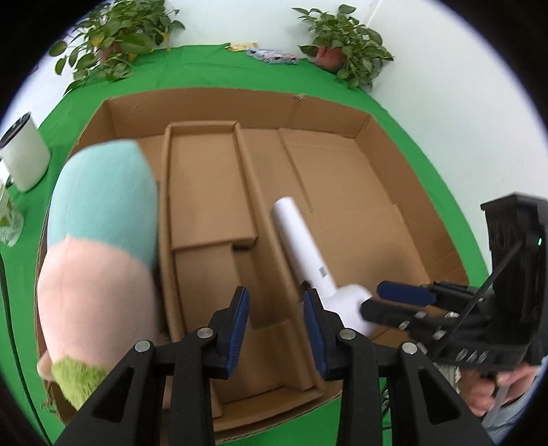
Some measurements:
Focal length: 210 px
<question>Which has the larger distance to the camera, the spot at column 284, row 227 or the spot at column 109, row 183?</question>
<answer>the spot at column 284, row 227</answer>
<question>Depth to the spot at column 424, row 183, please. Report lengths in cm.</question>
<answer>43.3 centimetres</answer>
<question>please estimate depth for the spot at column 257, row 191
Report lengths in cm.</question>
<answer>17.0 centimetres</answer>
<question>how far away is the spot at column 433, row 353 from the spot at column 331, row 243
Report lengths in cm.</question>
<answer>16.9 centimetres</answer>
